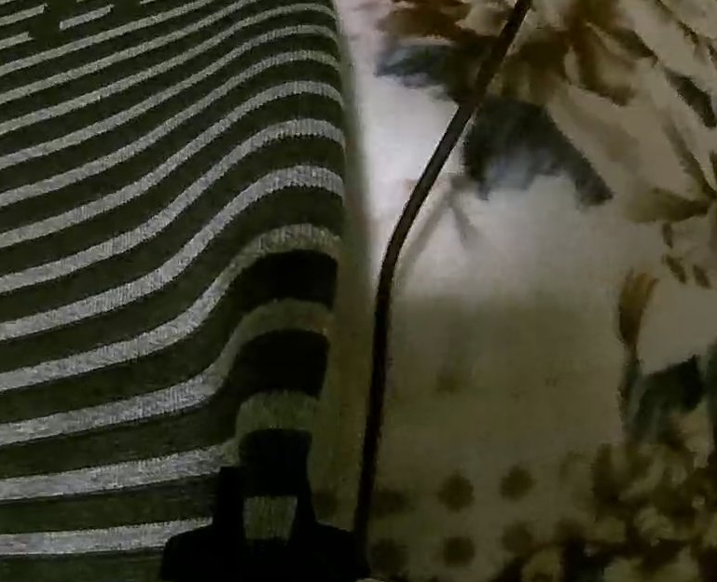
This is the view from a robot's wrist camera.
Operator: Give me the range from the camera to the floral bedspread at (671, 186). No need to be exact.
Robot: Roughly 21 cm from the viewpoint.
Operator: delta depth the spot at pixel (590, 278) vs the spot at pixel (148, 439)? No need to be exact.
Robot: Roughly 4 cm farther from the camera.
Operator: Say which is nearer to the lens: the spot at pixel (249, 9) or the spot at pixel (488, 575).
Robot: The spot at pixel (488, 575), by the look of it.
